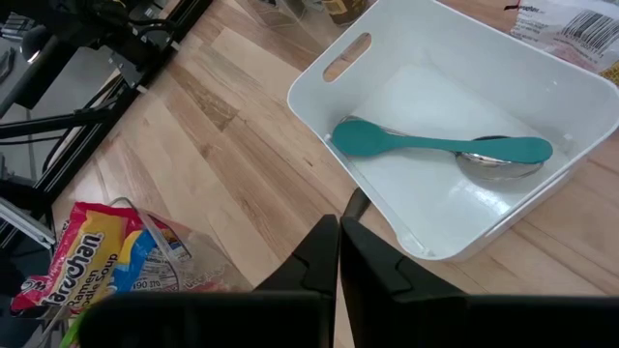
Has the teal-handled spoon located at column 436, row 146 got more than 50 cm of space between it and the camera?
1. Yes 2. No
2.
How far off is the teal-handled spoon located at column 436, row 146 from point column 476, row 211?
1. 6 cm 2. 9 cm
1.
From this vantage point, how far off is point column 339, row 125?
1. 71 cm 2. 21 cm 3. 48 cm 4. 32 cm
4.
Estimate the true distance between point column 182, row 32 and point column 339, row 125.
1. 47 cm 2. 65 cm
1.
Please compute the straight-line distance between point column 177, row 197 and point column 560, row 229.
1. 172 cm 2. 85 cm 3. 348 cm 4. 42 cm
4.
